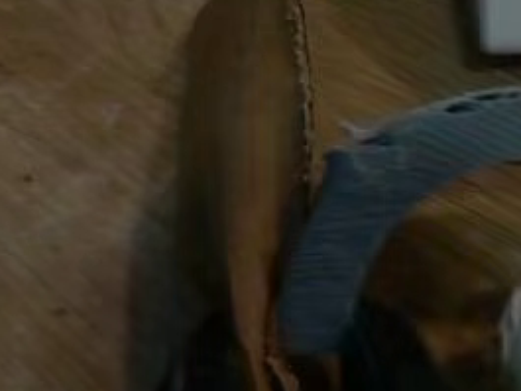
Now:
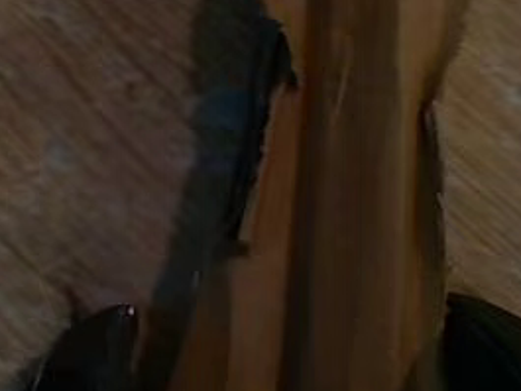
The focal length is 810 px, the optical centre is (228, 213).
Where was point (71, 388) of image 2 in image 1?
on the gripper
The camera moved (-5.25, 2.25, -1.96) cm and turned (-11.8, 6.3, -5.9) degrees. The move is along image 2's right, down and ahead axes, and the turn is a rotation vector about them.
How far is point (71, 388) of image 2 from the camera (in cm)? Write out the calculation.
Same point in image 1: it moves with the camera, so can't triangulate
Depth by eye ≈ 8.7 cm
